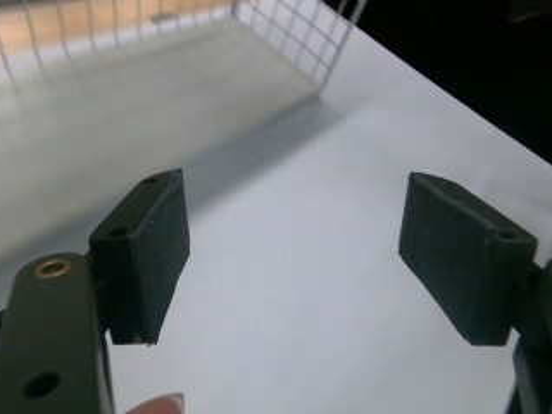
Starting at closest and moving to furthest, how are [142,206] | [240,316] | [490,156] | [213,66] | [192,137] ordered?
1. [142,206]
2. [240,316]
3. [192,137]
4. [213,66]
5. [490,156]

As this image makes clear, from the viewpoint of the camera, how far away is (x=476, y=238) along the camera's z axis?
3.25 inches

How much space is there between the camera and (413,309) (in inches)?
11.87

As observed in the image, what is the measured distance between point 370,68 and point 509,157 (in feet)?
0.703

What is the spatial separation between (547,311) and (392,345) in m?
0.229

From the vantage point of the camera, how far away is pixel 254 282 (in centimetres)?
27.4

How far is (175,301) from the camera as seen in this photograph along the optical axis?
24.8 cm

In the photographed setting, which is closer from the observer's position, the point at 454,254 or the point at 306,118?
the point at 454,254

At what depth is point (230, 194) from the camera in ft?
1.034

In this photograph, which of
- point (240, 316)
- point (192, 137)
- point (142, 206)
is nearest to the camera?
point (142, 206)

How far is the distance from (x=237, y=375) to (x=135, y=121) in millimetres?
218

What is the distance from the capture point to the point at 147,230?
0.257 feet

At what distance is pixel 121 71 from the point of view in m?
0.345

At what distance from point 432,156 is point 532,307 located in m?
0.390

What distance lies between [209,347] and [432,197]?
186 millimetres

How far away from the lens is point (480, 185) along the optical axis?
0.425 m

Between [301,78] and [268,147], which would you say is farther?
[301,78]

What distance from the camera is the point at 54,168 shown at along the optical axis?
26.6 cm

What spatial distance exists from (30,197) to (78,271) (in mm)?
222

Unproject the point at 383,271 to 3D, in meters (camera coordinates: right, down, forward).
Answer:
(0.090, 0.054, 0.315)

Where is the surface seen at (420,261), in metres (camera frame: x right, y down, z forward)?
(0.040, 0.015, 0.105)

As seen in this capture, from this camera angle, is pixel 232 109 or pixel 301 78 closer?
pixel 232 109

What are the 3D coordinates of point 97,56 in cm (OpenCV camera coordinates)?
(-16.9, -14.3, 34.7)
